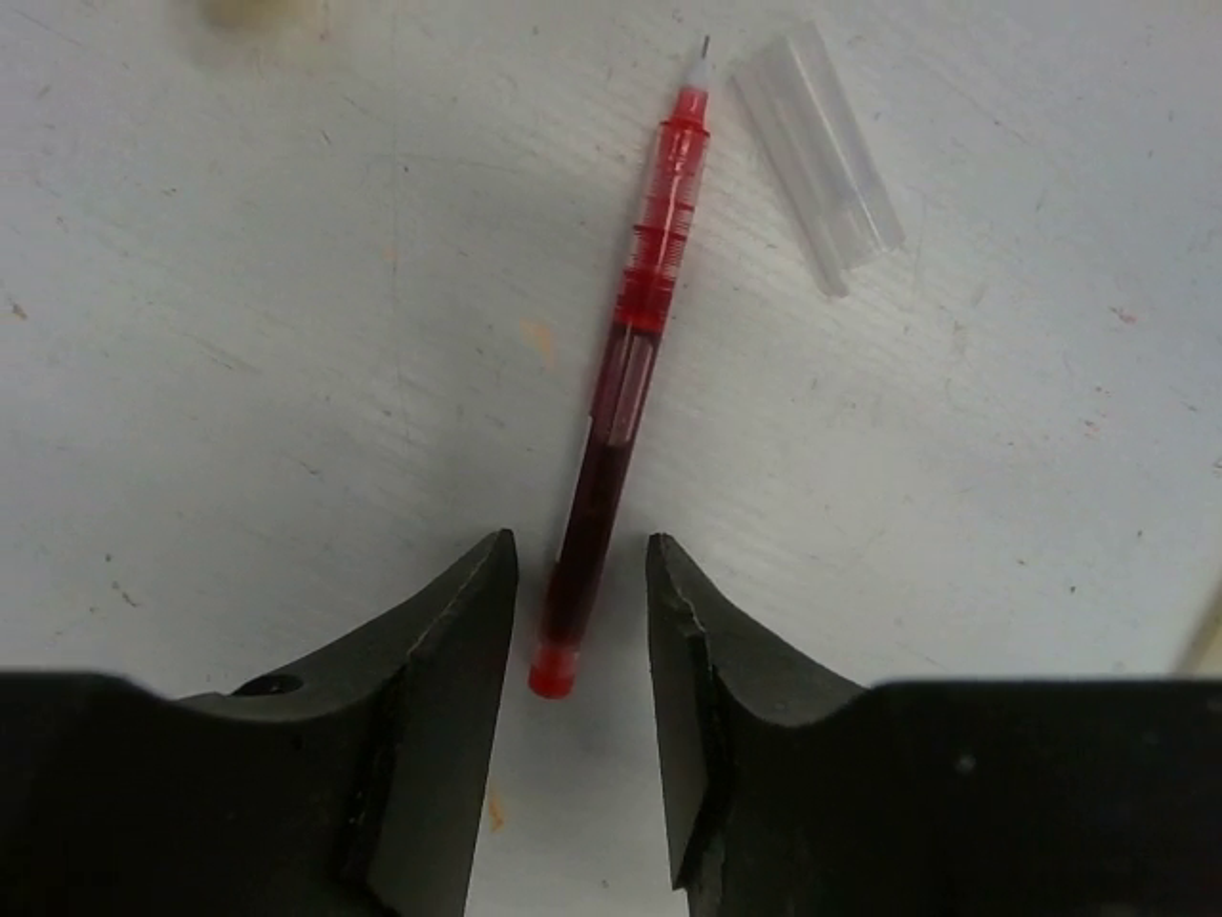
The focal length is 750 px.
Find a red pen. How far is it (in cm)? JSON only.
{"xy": [659, 234], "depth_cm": 12.6}
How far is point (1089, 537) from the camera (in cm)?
15.6
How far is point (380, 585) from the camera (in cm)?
15.0
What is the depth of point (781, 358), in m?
0.141
